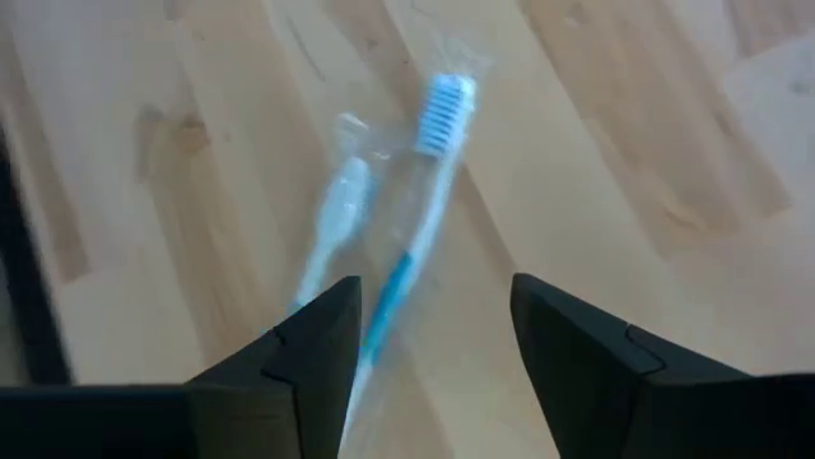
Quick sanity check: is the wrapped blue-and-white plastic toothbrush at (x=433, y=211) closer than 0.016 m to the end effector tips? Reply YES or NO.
NO
